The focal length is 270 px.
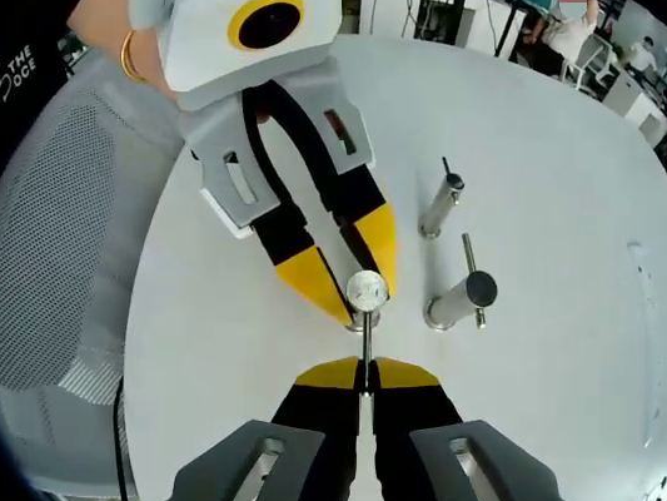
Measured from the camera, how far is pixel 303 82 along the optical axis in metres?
0.110

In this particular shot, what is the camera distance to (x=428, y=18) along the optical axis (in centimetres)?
150.6

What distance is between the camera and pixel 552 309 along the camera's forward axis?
0.546ft

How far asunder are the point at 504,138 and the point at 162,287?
1.289 ft

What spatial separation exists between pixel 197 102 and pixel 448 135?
0.251 m

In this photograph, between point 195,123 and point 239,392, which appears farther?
point 239,392

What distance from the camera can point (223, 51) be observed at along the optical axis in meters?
0.066

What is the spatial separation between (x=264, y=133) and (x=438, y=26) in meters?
2.467

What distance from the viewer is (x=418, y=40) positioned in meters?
0.371

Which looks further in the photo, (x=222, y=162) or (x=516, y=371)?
(x=516, y=371)

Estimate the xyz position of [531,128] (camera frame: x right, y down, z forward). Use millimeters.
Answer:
(272, -169, 262)

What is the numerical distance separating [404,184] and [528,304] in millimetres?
150

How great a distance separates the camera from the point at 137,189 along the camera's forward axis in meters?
0.236

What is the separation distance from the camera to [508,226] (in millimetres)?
201

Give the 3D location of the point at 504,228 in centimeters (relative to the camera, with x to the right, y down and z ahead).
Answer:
(15.2, -1.8, 20.0)

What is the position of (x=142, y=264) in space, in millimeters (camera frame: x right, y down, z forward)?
(-177, 15, 197)

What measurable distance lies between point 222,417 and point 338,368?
0.391 feet

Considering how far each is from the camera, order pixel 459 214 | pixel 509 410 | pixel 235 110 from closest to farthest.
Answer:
pixel 235 110 < pixel 509 410 < pixel 459 214

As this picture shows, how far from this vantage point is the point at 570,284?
173 millimetres

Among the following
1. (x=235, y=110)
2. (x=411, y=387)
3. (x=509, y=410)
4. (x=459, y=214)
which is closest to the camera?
(x=411, y=387)

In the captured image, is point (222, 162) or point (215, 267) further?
point (215, 267)

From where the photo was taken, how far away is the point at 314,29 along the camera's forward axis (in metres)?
0.077

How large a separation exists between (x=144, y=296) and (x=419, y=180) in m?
0.266
